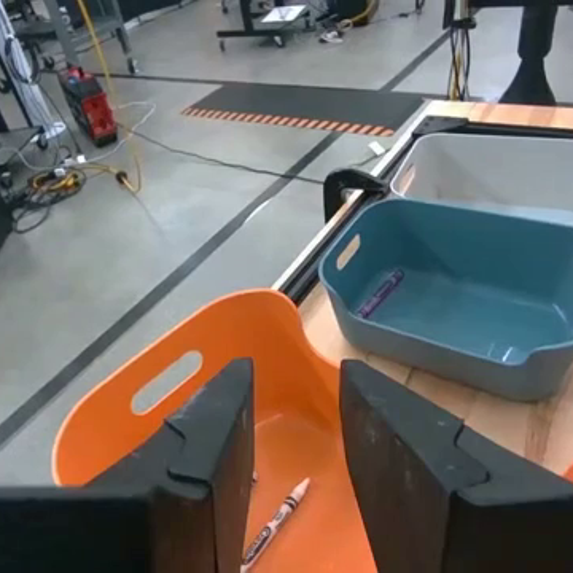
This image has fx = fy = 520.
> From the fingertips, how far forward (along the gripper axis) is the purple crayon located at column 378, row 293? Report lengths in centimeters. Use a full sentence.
Depth-wise, along the approach, the purple crayon located at column 378, row 293 lies in front of the fingers by 37.4 centimetres.
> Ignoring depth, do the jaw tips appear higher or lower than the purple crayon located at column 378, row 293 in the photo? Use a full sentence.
The jaw tips are lower in the photo.
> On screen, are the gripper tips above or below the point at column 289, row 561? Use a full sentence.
In the shot, the gripper tips are above the point at column 289, row 561.
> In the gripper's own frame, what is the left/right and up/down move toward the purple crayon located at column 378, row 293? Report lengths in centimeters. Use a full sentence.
To center the purple crayon located at column 378, row 293 on the tool axis, the gripper moves 11.2 centimetres right and 11.8 centimetres down.
